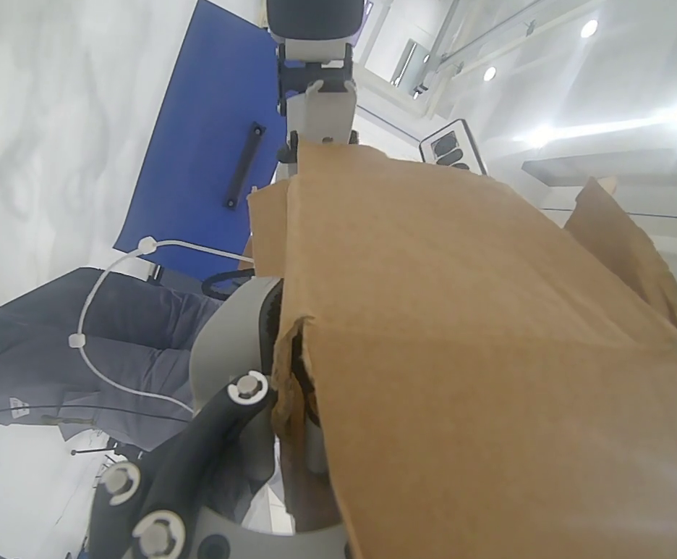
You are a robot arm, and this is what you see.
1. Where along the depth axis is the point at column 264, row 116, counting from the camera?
561 millimetres
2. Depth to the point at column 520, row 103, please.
6317 millimetres
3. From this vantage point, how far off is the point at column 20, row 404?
531 millimetres
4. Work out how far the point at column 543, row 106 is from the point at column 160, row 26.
6953 millimetres
